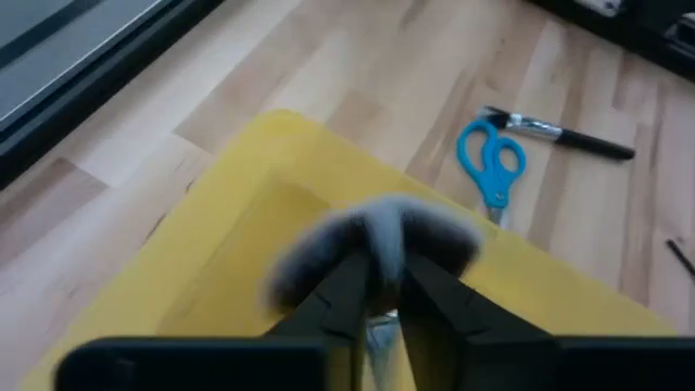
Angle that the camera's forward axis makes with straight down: 26°
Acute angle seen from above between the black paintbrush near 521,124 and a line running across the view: 14°
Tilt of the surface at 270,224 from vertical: 89°
